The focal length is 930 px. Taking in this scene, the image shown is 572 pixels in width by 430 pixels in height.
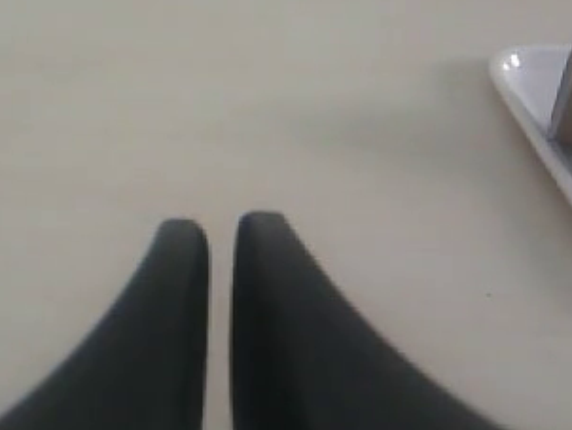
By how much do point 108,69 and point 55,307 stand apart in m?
0.174

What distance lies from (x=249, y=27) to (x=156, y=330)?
0.468 meters

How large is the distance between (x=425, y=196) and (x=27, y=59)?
0.743 feet

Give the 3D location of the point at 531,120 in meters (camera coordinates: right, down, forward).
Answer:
(0.121, -0.047, 0.470)

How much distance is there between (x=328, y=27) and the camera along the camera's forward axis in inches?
21.48

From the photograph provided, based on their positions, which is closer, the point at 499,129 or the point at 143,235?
the point at 143,235

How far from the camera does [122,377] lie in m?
0.078

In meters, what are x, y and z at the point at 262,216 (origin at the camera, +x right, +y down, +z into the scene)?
(-0.010, 0.001, 0.407)

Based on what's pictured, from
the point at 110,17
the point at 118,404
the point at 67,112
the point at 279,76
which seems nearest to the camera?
the point at 118,404

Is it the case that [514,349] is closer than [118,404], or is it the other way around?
[118,404]

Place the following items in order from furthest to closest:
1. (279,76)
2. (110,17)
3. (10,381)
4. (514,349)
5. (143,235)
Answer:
(110,17) → (279,76) → (143,235) → (514,349) → (10,381)

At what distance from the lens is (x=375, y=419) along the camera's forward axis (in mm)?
74

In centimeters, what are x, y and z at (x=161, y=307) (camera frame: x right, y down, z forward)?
(-1.2, 0.9, 9.1)

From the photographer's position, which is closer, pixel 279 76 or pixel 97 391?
pixel 97 391

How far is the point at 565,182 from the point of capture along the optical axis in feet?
1.418

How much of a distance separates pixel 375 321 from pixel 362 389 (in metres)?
0.290

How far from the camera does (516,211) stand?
16.69 inches

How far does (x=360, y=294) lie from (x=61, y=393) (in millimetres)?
307

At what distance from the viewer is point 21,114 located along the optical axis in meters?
0.453

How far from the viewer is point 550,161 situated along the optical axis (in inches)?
17.47

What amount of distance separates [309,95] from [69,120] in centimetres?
12.5

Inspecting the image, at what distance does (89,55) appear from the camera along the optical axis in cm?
50.0

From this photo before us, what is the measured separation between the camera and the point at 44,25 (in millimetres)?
525
